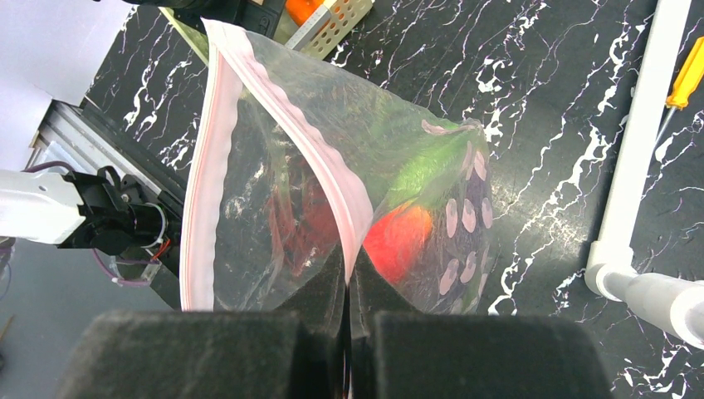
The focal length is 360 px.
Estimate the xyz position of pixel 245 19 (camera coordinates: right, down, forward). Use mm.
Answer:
(-109, -186, 363)

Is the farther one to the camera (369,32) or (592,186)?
(369,32)

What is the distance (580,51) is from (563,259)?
22.1 centimetres

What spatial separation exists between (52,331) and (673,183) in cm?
87.6

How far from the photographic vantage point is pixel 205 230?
0.498ft

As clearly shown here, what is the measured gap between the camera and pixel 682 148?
1.131 ft

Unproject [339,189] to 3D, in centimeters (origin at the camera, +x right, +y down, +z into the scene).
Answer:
(-0.4, -0.4, 10.3)

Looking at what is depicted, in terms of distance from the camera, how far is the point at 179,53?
556mm

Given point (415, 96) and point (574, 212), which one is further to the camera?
point (415, 96)

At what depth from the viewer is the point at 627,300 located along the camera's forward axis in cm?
25.2

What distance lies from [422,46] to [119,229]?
1.406 ft

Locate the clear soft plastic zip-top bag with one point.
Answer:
(274, 191)

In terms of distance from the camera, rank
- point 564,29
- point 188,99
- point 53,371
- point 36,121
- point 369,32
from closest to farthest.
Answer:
point 564,29
point 369,32
point 188,99
point 53,371
point 36,121

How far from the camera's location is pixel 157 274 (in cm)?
52.9

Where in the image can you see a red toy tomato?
(398,238)

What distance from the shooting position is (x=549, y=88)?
0.387 m

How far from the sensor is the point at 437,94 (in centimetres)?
42.4

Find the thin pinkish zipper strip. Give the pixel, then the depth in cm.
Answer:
[197, 209], 14.7 cm

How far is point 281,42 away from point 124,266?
411 mm

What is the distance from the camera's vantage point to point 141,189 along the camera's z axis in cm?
55.0
